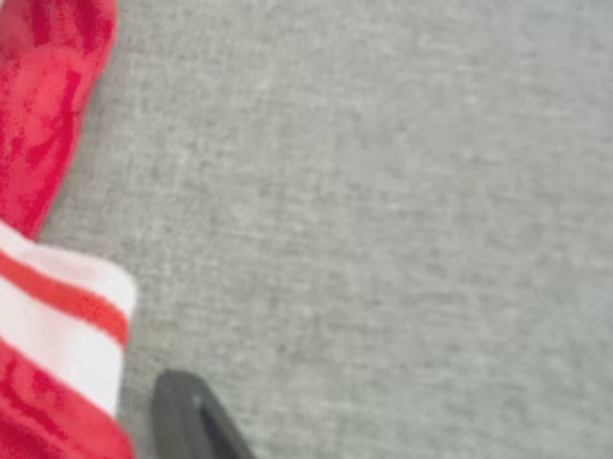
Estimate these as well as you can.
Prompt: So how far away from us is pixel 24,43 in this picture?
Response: Looks like 12.6cm.

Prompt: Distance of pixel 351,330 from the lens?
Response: Depth: 11.3cm.

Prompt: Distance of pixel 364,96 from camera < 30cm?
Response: Yes.

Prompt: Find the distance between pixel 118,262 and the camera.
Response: I'd estimate 11.0cm.

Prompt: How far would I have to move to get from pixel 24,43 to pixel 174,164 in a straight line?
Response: 3.2cm

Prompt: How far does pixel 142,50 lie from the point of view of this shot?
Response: Close to 14.3cm.

